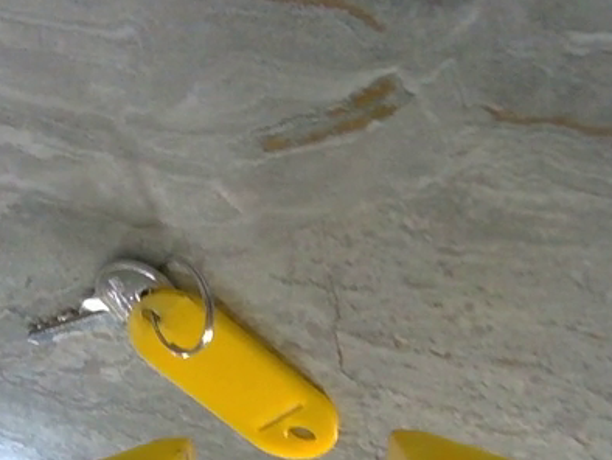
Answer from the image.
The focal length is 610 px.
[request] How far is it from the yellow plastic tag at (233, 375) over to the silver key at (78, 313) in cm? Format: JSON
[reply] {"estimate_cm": 3.6}
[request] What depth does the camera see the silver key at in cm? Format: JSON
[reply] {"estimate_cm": 12.6}
